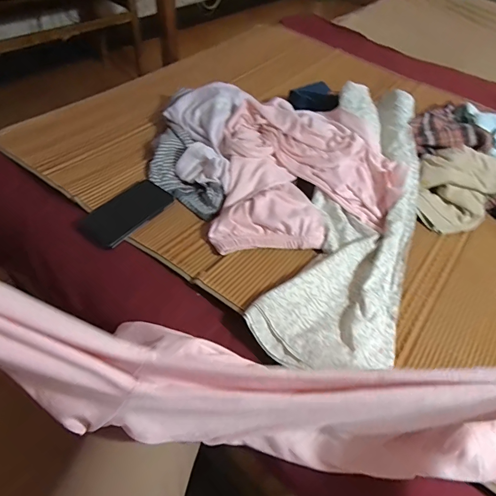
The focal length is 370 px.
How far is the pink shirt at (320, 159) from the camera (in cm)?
71.0
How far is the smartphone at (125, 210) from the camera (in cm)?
66.7
